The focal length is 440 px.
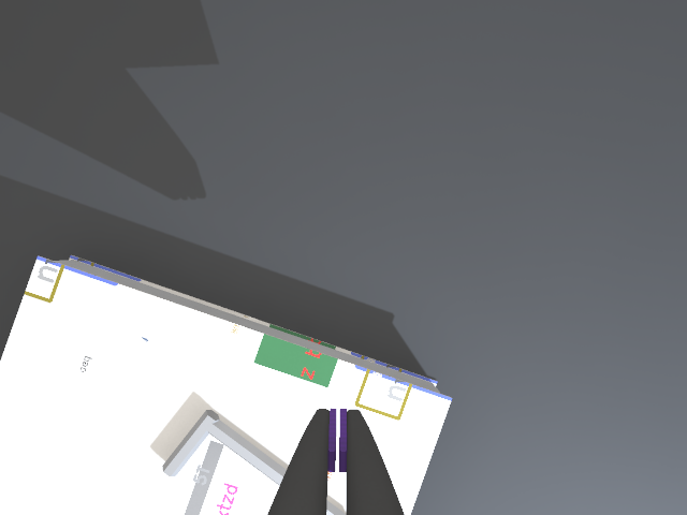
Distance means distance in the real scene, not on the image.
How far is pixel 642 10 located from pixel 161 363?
27.0 centimetres

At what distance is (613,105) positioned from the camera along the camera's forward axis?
21.1 centimetres

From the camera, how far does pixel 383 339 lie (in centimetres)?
20.7

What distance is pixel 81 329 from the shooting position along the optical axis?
0.176 m

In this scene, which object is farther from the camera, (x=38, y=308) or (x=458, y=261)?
(x=458, y=261)

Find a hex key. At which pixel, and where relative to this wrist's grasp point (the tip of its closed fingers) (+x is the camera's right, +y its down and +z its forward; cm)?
[234,444], offset (-4.1, 2.0, 2.6)

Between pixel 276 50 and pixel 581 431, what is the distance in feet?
0.754

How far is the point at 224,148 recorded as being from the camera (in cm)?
20.1

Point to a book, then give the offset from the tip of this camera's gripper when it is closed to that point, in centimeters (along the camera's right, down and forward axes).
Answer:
[151,382], offset (-7.5, -0.4, 3.0)

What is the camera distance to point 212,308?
199 mm

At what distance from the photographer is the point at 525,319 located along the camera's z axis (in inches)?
8.30

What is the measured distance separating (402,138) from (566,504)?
0.192 meters

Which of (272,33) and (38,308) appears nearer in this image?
(38,308)

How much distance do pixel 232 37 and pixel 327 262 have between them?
0.363 feet

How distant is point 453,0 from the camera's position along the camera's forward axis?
206 mm

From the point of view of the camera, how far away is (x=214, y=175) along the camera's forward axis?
0.661 feet

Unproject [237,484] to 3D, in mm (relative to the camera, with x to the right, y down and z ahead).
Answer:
(-43, 93, 181)

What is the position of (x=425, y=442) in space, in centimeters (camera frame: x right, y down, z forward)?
(3.4, 7.7, 18.5)
